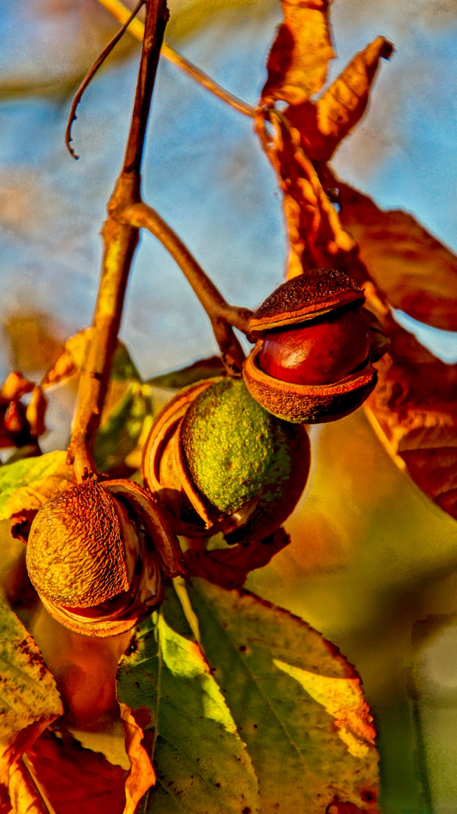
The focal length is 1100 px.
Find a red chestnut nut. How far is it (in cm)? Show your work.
Location: (317, 349)
Edges: (259, 365), (369, 335)
Apparent size = √((369 − 259)² + (365 − 335)²) = 114 px
Actual size ≈ 2.7 cm
Distance = focal length × actual size / apparent size = 1100 × 2.7 / 114 = 26.1 cm
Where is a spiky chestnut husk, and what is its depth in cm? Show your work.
Location: (225, 462)
Edges: (161, 415), (291, 511)
Apparent size = √((291 − 161)² + (511 − 415)²) = 162 px
Actual size ≈ 4.0 cm
Distance = focal length × actual size / apparent size = 1100 × 4.0 / 162 = 27.2 cm
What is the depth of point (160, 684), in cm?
29.6
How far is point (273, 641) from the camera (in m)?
0.309
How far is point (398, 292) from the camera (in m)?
0.322
